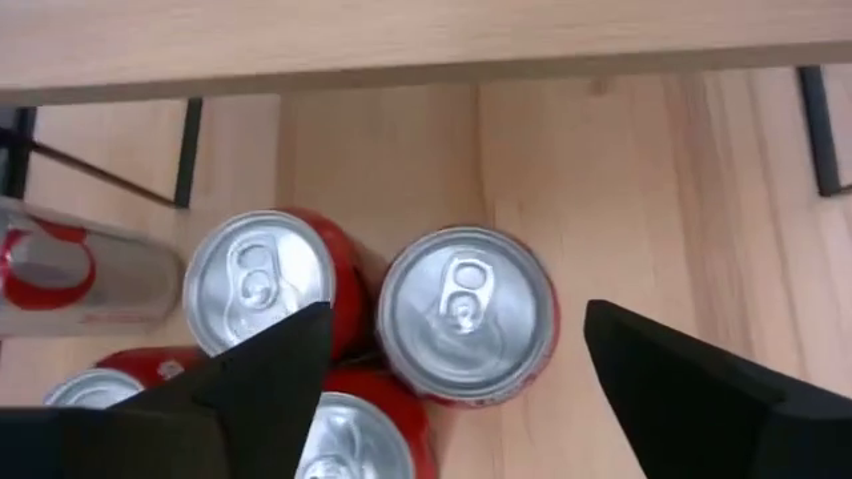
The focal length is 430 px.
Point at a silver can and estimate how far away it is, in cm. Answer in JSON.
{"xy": [356, 447], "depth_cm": 13.9}
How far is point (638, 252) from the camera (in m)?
0.254
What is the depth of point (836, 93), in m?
0.257
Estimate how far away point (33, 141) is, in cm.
31.7
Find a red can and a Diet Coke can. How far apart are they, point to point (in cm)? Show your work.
Red can: pixel (135, 370), depth ~ 15.8 cm
Diet Coke can: pixel (469, 310), depth ~ 14.2 cm
Difference in the image plane ~ 12.4 cm
Depth difference = 15.8 - 14.2 = 1.6 cm
Distance = sqrt(difference in the image plane**2 + depth difference**2) = sqrt(12.4**2 + 1.6**2) = 12.5 cm
